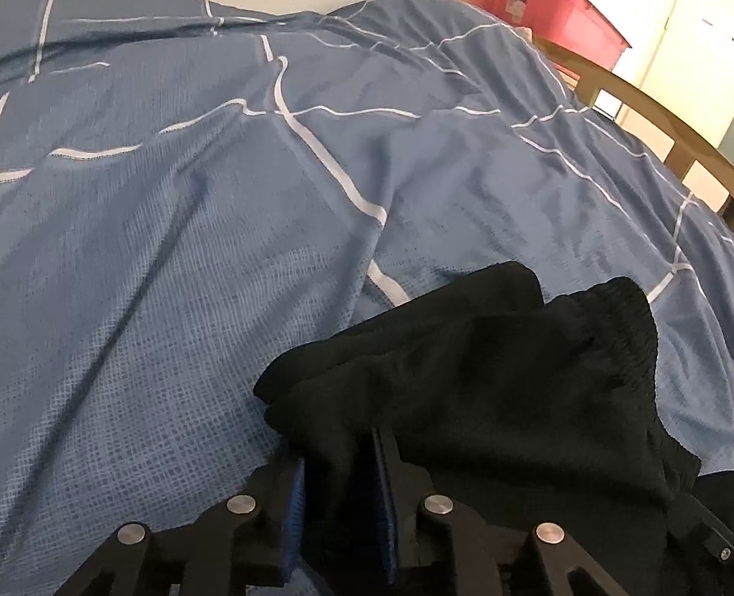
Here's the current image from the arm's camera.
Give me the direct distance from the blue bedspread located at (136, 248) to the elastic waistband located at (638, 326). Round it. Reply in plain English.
About 23 cm apart.
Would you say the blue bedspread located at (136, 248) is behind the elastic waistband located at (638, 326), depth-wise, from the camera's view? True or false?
true
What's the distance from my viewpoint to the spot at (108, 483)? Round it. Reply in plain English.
I'd say 9 cm.
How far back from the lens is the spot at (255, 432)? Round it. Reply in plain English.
About 12 cm.
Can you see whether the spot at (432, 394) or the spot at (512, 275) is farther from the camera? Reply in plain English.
It would be the spot at (512, 275).
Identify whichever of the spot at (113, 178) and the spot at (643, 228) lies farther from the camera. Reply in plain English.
The spot at (643, 228), by depth.
